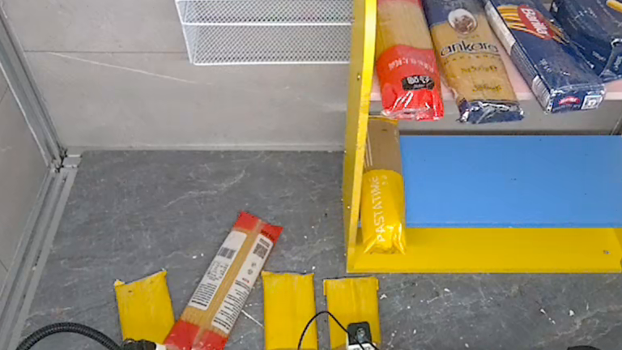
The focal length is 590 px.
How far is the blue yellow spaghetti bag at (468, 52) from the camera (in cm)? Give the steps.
Physical span ~ 8.2 cm
Opposite edges: (438, 62), (498, 42)
Apparent span = sqrt((498 - 438)**2 + (62 - 42)**2) = 63 px
Depth = focal length * physical span / apparent span = 590 * 8.2 / 63 = 76.8 cm
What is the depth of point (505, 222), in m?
0.94
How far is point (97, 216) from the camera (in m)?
1.12
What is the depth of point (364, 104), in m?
0.74
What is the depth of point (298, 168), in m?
1.21
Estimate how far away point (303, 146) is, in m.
1.24
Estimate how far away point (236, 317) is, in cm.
97.3
